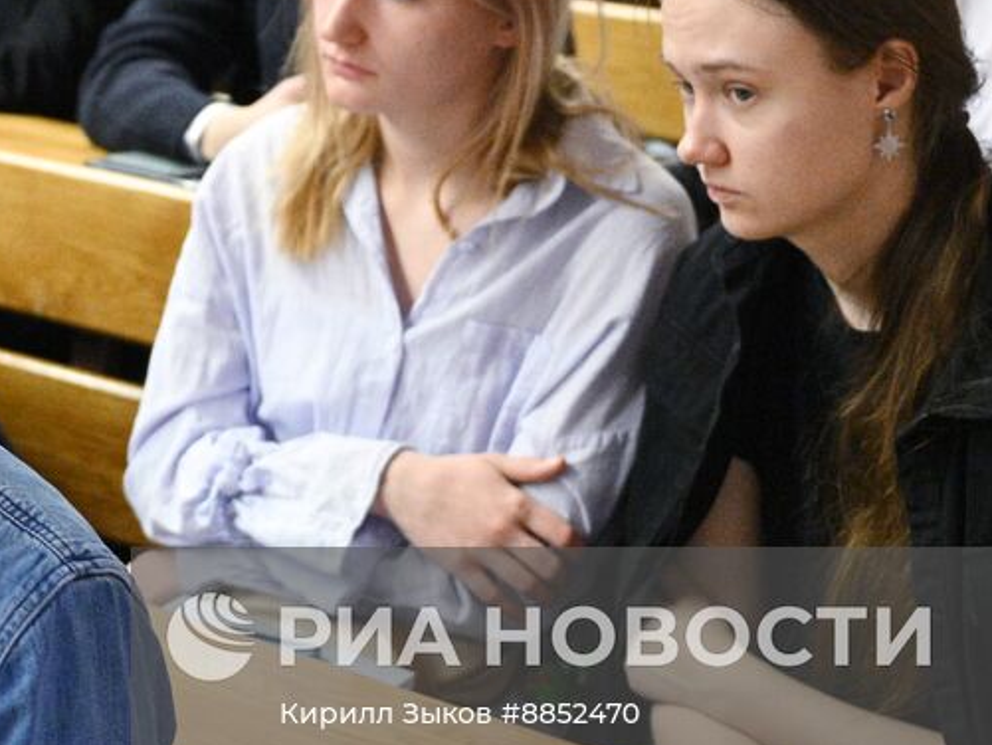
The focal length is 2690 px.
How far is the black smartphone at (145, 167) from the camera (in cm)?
313.7
